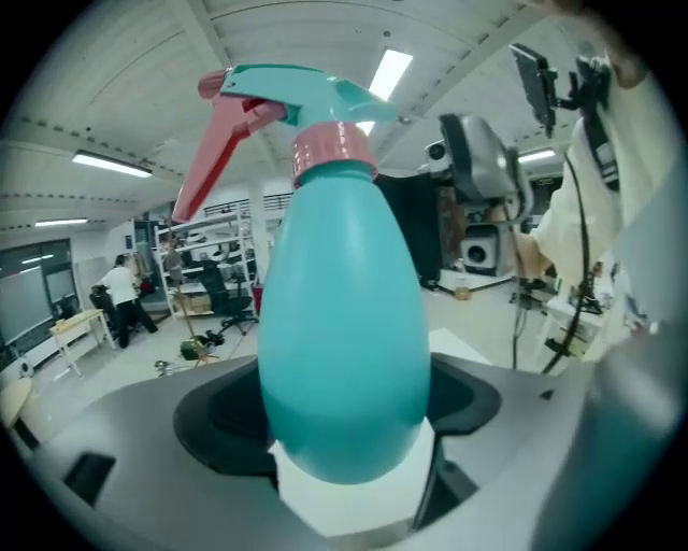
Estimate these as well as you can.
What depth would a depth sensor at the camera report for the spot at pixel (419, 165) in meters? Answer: 3.36m
